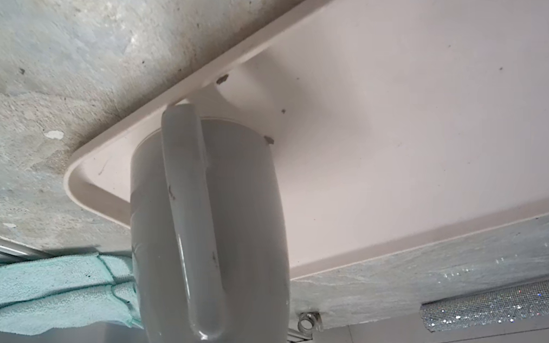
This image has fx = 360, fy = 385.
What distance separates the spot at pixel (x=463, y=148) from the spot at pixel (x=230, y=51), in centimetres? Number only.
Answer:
15.6
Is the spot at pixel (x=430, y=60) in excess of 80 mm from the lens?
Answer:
Yes.
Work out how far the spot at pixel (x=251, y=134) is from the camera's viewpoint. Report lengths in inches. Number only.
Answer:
6.9
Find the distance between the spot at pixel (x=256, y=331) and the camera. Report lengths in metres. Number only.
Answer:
0.141
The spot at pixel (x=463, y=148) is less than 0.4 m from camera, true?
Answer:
Yes.
